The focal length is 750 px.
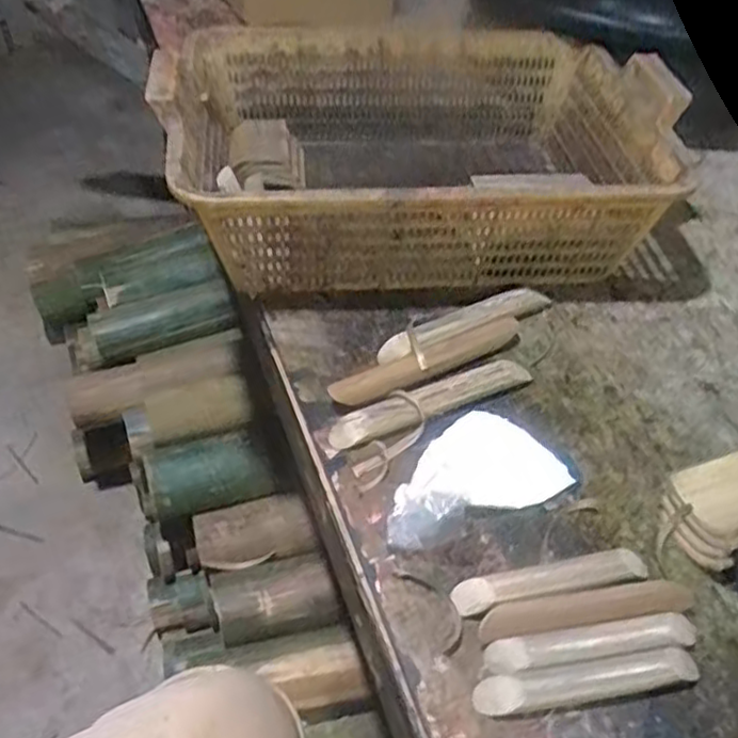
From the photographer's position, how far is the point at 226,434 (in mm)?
832

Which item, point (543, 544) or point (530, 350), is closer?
point (543, 544)

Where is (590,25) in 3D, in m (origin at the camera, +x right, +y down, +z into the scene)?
(0.206, -0.320, 0.698)

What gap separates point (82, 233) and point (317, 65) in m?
0.771

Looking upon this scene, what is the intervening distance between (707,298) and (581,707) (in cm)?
38.7

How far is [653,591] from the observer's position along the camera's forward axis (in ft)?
1.390

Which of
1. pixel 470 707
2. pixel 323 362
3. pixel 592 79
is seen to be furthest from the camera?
pixel 592 79

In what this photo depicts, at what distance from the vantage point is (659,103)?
0.600 metres

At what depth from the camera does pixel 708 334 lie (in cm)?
60.2

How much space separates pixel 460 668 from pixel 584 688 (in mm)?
64

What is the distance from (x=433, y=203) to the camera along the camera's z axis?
20.65 inches

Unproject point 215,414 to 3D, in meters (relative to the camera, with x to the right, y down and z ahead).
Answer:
(-0.179, 0.053, 0.875)

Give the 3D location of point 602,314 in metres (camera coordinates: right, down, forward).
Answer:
(0.188, -0.044, 0.606)

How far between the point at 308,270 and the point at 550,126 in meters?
0.349

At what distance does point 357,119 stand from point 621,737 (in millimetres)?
604

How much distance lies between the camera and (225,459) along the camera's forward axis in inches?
32.07

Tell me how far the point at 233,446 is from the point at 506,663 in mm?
477

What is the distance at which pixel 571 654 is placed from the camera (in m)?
0.391

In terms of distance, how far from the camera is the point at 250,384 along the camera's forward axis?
875mm

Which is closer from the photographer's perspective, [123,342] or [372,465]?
[372,465]

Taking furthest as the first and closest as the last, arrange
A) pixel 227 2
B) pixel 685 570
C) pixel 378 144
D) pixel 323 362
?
pixel 227 2 → pixel 378 144 → pixel 323 362 → pixel 685 570

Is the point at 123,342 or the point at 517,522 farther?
the point at 123,342

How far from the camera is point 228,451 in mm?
812
